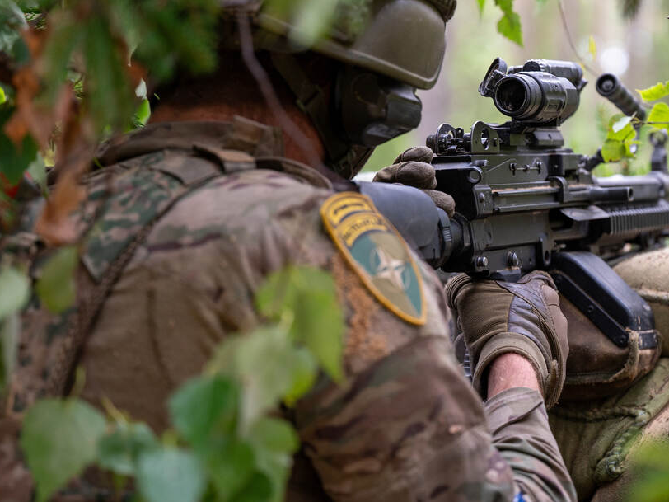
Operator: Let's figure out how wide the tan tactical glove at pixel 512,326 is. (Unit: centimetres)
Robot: approx. 12.8 centimeters
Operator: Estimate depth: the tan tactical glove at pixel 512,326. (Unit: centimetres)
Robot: approx. 106.1 centimeters
